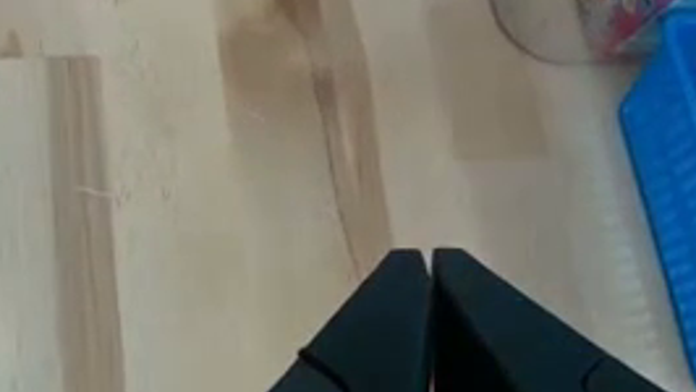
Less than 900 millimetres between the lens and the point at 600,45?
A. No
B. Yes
B
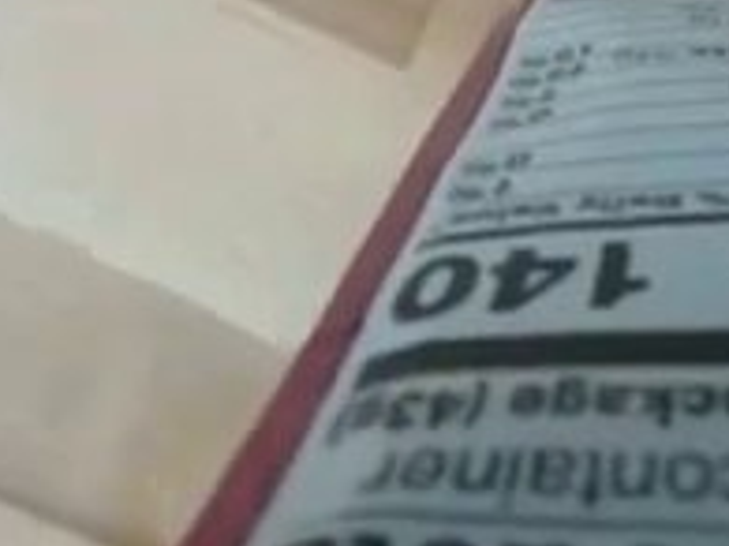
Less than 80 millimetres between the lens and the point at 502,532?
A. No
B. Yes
B
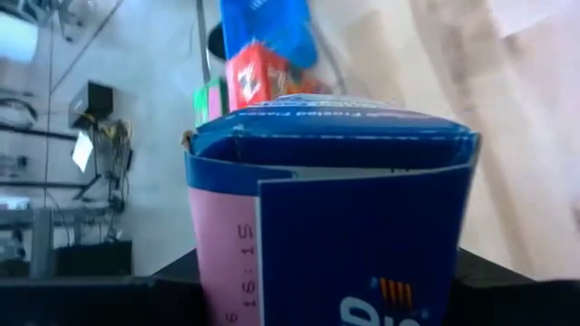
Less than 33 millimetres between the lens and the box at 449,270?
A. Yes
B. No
B
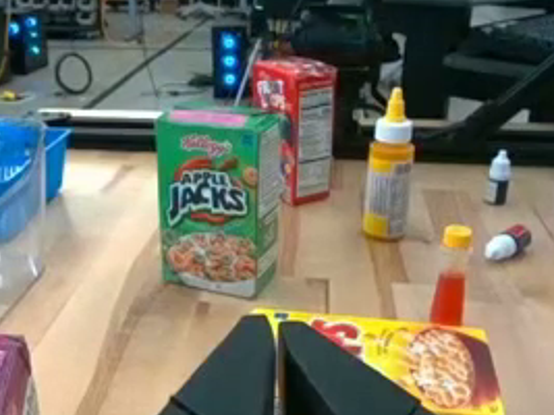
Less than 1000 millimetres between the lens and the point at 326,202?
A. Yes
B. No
A
